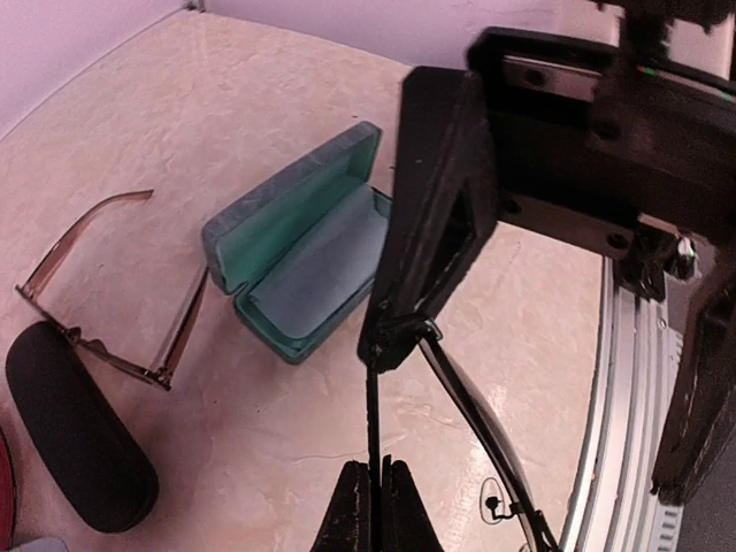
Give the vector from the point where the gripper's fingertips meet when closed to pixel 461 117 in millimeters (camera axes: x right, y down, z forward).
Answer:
(22, -91, 2)

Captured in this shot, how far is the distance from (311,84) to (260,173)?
0.540ft

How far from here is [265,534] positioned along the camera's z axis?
0.213 meters

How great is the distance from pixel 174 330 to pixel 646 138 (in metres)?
0.295

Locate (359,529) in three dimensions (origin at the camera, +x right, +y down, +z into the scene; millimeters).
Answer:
(-2, 47, 66)

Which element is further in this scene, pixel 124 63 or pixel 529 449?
pixel 124 63

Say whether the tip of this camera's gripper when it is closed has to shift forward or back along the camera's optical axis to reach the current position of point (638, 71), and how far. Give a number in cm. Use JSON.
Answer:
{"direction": "back", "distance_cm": 1.7}

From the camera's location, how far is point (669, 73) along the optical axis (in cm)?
7.3

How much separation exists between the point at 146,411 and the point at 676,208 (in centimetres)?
30.4

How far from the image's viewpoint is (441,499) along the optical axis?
0.241 meters

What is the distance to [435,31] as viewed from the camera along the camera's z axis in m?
0.524

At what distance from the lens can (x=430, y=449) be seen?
258 millimetres

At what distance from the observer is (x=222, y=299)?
0.957 feet

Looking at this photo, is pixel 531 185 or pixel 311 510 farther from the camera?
pixel 311 510

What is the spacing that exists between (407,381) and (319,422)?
0.069m

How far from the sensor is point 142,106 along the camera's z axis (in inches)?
15.53

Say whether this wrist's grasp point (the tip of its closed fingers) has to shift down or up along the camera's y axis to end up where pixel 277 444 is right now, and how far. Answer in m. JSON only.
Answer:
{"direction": "down", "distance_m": 0.058}

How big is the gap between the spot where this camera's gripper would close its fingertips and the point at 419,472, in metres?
0.177

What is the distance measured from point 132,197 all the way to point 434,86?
0.328 metres

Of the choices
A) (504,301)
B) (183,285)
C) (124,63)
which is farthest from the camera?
(124,63)

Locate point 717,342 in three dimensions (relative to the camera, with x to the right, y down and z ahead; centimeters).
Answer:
(9.4, 1.8, 8.1)

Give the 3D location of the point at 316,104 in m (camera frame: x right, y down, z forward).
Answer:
(-0.059, -0.196, 0.431)

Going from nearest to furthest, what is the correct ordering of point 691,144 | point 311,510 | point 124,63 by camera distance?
point 691,144 < point 311,510 < point 124,63

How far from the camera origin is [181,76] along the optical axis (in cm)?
43.2

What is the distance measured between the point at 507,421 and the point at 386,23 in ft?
1.860

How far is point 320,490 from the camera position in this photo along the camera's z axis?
0.234m

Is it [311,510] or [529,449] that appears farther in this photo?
[529,449]
